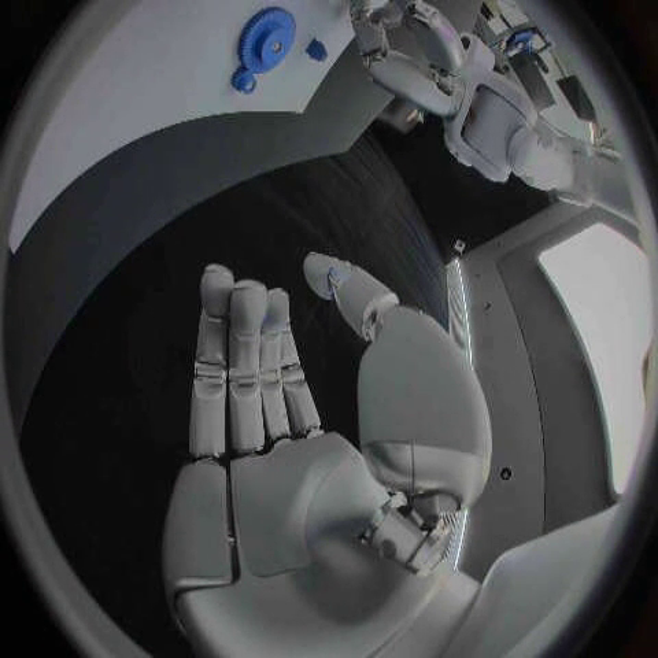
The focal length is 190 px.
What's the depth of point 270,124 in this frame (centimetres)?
22.0 centimetres
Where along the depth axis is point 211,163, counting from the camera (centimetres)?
19.5 centimetres
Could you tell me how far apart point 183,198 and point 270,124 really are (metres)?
0.164 metres
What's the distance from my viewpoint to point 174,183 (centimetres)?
16.1 centimetres
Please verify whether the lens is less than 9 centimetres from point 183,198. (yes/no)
no
